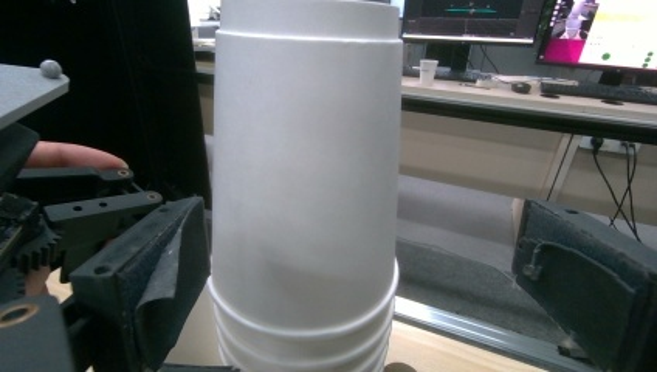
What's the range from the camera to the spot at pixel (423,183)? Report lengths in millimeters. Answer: approx. 2265 mm
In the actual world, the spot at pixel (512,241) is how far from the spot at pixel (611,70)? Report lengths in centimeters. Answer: approx. 87.6 cm
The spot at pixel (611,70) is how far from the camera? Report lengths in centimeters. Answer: approx. 142.1 cm
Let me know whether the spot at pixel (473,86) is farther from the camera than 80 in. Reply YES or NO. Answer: NO
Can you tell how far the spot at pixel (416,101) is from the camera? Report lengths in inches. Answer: approx. 38.6 in
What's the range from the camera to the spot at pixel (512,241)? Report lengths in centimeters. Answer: approx. 174.2 cm
